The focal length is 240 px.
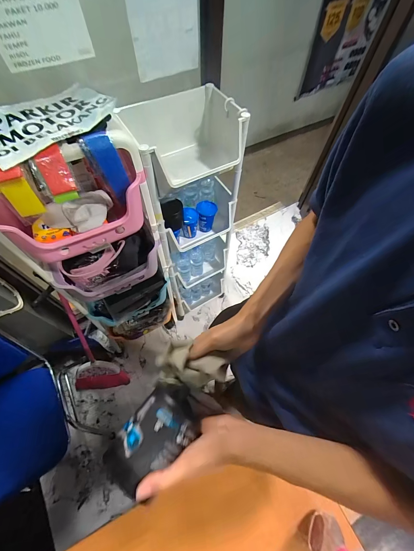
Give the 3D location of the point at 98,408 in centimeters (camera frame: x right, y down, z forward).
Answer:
(-65.0, 79.9, 145.6)

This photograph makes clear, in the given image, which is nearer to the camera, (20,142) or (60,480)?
(20,142)

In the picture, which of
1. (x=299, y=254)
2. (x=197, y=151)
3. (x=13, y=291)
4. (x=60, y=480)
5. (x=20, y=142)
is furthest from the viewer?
(x=60, y=480)

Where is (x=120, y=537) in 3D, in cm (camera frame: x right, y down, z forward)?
(-20.8, 63.2, 58.5)

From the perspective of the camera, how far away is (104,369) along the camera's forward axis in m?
1.46

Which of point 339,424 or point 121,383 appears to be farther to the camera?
point 121,383

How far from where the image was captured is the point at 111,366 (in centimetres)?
144.1

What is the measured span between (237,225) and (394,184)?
236.8cm

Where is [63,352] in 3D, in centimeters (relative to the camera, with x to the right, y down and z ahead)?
(-95.4, 51.7, 162.1)

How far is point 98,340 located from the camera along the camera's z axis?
163.1 cm

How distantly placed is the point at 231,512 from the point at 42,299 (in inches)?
50.87

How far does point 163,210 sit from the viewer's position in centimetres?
84.7

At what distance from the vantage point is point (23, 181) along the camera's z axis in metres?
0.51

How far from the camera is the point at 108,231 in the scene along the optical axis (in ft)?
2.32

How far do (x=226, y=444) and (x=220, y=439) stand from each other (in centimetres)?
1.1

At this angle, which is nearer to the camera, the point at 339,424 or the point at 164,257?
the point at 339,424

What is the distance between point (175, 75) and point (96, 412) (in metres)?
1.74

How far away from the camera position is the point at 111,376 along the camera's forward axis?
4.902 feet

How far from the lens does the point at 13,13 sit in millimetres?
584

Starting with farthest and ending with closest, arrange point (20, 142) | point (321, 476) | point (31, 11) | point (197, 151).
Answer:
point (197, 151) → point (31, 11) → point (20, 142) → point (321, 476)

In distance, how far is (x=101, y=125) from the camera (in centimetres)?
54.9

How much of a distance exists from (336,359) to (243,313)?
0.15 meters

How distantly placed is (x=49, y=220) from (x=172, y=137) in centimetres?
69.5
